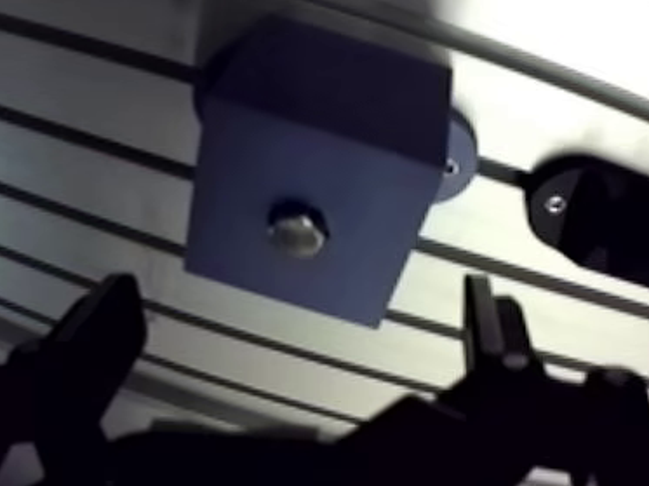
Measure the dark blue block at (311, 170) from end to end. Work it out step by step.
Real size ≈ 9.8 cm
Opposite edges: (273, 297), (351, 39)
Apparent size = sqrt((351 - 273)^2 + (297 - 39)^2) = 270 px
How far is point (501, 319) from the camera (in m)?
0.15
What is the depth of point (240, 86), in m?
0.20
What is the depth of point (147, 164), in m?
0.29
